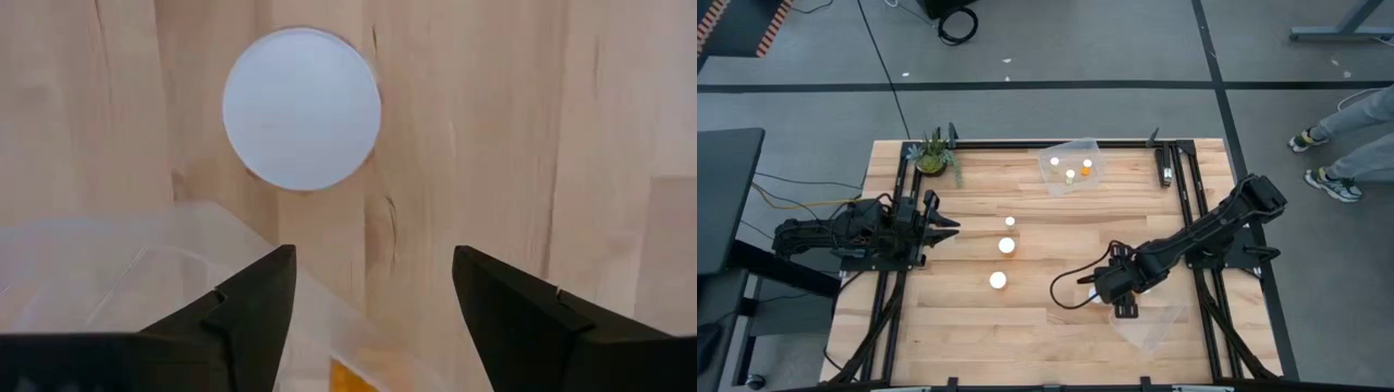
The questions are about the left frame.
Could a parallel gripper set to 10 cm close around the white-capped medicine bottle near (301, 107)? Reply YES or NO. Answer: YES.
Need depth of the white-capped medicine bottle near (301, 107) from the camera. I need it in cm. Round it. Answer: Roughly 10 cm.
